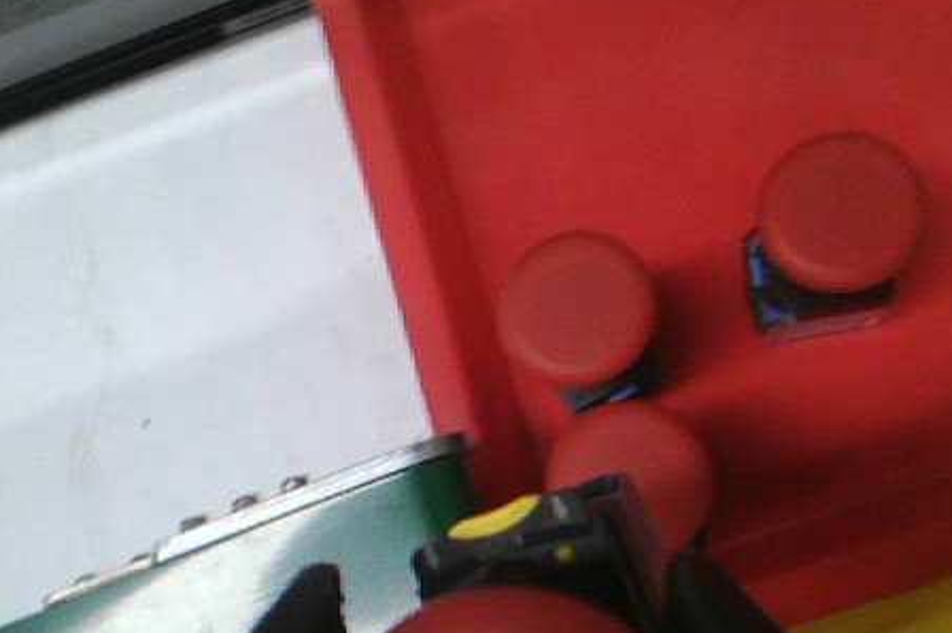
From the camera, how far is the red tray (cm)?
About 34 cm from the camera.
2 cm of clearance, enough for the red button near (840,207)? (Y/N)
N
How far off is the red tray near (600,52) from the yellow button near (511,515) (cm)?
Around 25 cm, point to point.
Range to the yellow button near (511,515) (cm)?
It's 12 cm away.
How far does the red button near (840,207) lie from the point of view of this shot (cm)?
Close to 24 cm.
